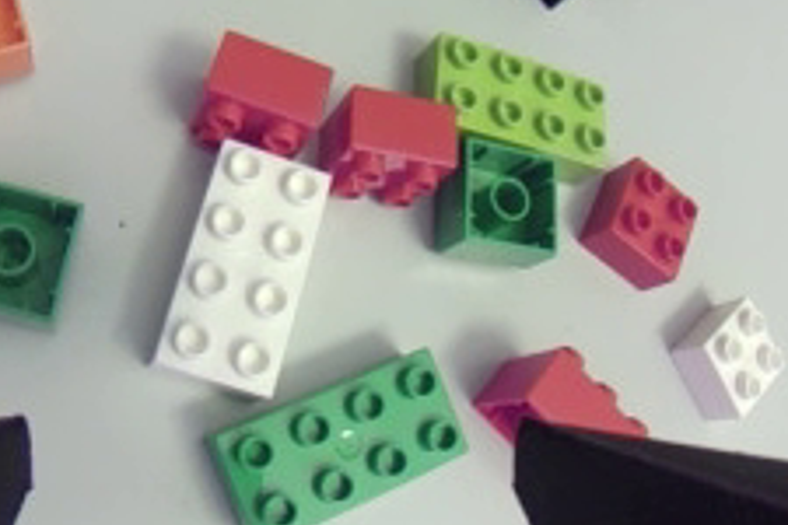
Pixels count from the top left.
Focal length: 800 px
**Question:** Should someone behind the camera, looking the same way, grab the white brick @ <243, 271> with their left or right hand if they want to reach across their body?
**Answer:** right

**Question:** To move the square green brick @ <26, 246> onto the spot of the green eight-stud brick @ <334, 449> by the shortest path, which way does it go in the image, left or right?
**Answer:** right

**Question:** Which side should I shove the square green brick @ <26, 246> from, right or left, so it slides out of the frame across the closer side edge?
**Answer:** right

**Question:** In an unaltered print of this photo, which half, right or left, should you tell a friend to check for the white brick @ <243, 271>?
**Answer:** left

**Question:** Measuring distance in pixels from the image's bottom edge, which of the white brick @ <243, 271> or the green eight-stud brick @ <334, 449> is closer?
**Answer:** the green eight-stud brick

